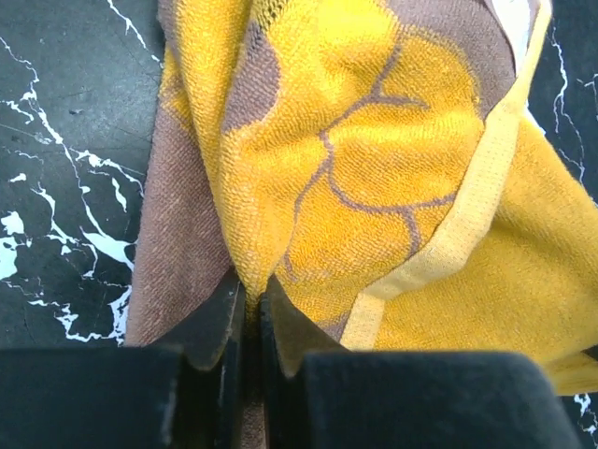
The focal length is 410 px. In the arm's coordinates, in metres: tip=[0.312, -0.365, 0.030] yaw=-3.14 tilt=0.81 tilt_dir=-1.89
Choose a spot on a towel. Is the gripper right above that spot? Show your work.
Towel: at (358, 175)
Where the gripper would land: (244, 272)
Offset right in the image ~ 0.036 m
Offset up in the image ~ 0.038 m
Image right, in the arm's axes = (cos(yaw), sin(yaw)) = (cos(-3.14), sin(-3.14)) = (-1.000, -0.002)
Image up, in the arm's axes = (-sin(yaw), cos(yaw)) = (0.002, -1.000)
Move = offset right * image right + offset up * image up = 0.036 * (-1.000, -0.002) + 0.038 * (0.002, -1.000) = (-0.036, -0.038) m
New position = tip + move = (0.312, -0.365) + (-0.036, -0.038) = (0.276, -0.403) m
Length of the move = sqrt((-0.036)**2 + (-0.038)**2) = 0.052 m
Lined up (within 0.02 m)? 0.052 >= 0.02, so no
